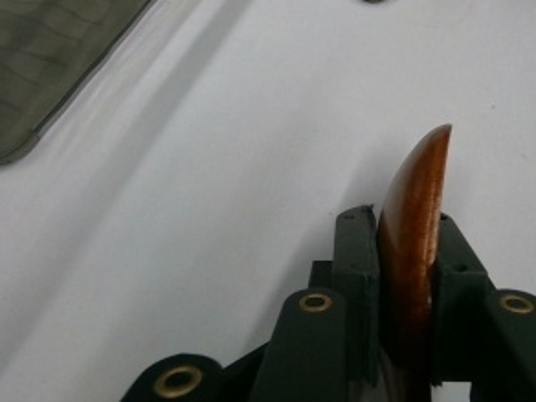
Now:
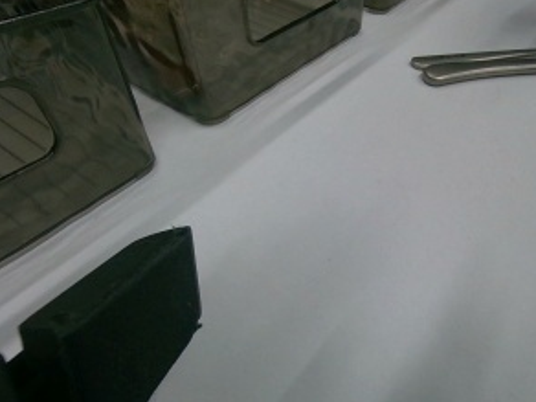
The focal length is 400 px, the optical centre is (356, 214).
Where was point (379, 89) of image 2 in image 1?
[289, 22]
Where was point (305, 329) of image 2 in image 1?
out of view
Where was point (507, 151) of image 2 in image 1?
[507, 102]
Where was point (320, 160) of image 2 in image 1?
[227, 194]
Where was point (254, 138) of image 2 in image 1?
[99, 176]
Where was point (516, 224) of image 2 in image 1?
out of view
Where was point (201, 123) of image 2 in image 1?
out of view
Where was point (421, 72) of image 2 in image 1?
out of view
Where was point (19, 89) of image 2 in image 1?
out of view
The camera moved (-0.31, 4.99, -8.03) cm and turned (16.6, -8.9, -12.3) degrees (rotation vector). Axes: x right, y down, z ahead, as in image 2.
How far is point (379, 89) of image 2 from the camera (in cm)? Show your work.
Same point in image 1: (289, 22)
Lens distortion: small
Corrected for the turn = (289, 22) rotated by (-16.6, 8.9, 12.3) degrees = (381, 148)
Shift in y = 148 - 89 = 59 px
Pixels from centre = 148 - 214 = -66 px
Depth = (focal length * move down - pixels from centre * move ahead) / shift = (400 * 4.99 - (-66) * (-8.03)) / 59 = (1996 - 529.98) / 59 = 1466.02 / 59 = 24.8 cm
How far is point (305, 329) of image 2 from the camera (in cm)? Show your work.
Same point in image 1: out of view, so can't triangulate
Depth: about 14.3 cm
